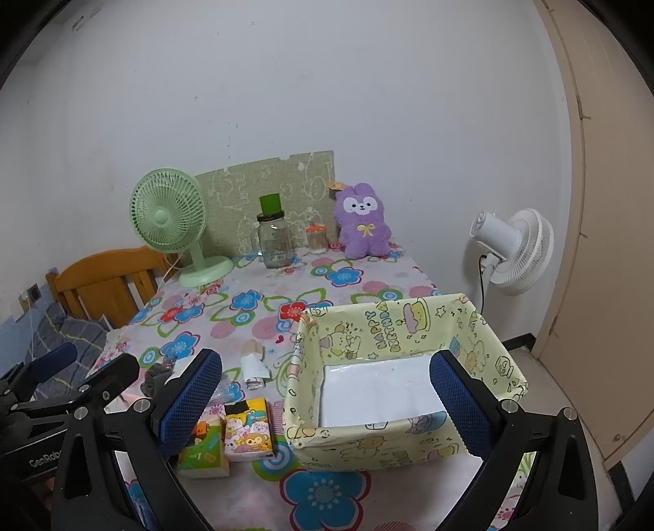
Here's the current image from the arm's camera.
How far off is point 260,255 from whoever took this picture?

75.6 centimetres.

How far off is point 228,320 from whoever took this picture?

45.5 centimetres.

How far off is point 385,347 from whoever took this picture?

29.3 centimetres.

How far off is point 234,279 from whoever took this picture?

62.2 centimetres.

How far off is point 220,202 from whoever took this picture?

70.2 centimetres.

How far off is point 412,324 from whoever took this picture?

27.9 centimetres.

